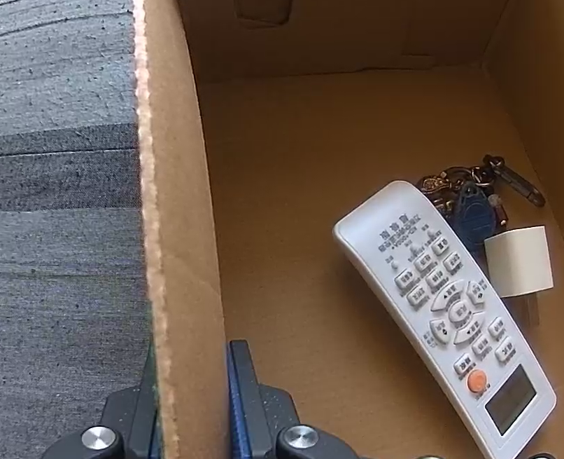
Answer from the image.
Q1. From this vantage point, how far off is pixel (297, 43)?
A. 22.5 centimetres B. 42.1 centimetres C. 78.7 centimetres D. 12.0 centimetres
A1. A

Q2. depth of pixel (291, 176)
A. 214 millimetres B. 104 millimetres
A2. A

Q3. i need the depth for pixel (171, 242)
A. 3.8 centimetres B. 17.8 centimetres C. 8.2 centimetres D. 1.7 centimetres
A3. C

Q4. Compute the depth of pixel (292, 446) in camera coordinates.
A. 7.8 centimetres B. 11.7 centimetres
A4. A

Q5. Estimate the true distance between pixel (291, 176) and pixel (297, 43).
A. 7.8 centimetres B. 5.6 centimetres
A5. A

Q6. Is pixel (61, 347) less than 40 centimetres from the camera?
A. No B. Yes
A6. B

